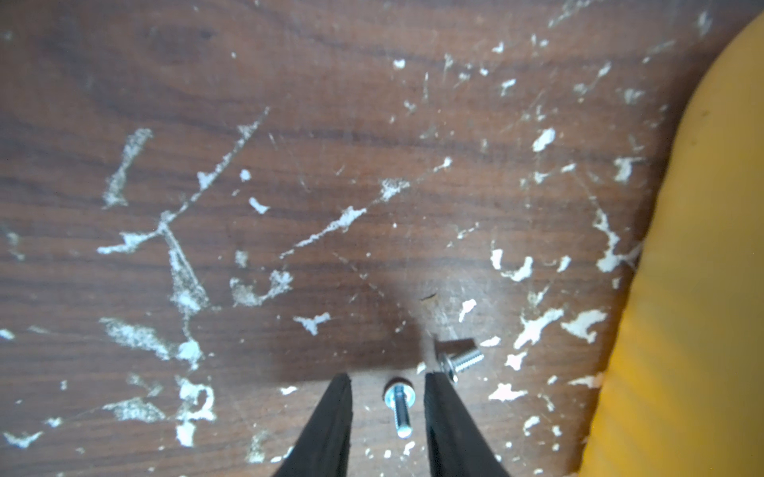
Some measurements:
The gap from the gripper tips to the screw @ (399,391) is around 1.2 centimetres.
